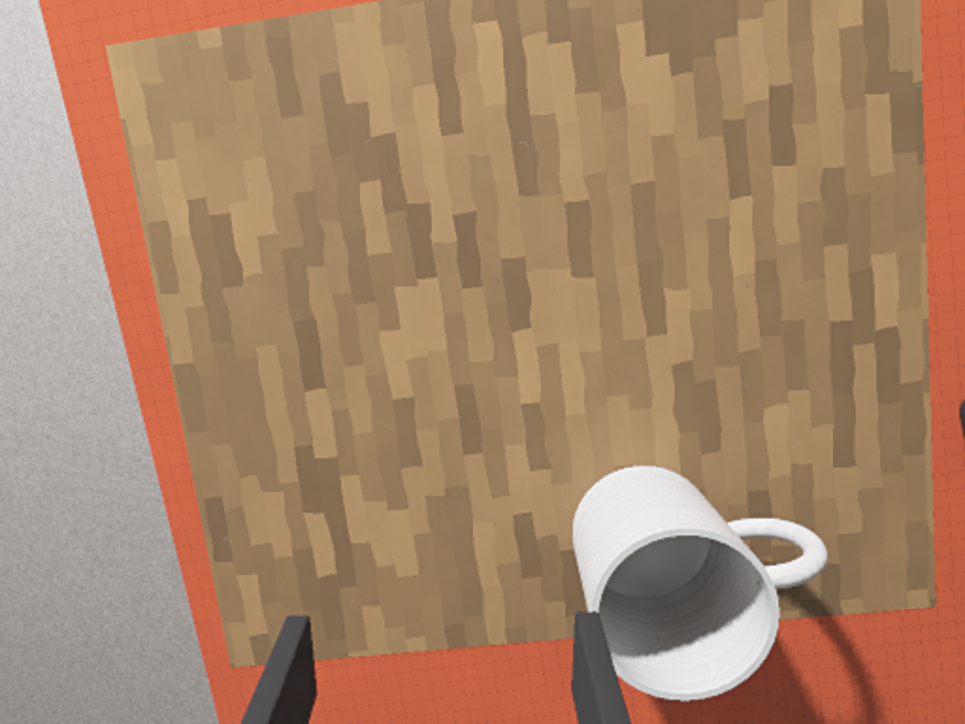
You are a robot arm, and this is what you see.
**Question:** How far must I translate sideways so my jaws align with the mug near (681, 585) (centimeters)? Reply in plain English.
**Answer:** Measured sideways from the fingers, the position of the mug near (681, 585) is 12.6 centimeters right.

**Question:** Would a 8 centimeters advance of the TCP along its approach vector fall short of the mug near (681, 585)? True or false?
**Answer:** True

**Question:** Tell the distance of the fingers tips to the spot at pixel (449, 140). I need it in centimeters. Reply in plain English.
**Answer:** The straight-line distance between the gripper tips and the spot at pixel (449, 140) is 26.3 centimeters.

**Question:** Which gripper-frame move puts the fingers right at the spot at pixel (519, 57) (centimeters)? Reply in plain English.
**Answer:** The gripper-frame move from the fingertips to the spot at pixel (519, 57) is 3.1 centimeters right, 15.8 centimeters up and 23.9 centimeters forward.

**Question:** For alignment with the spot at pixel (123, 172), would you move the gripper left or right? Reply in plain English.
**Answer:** With respect to the fingers, the spot at pixel (123, 172) is located on the left.

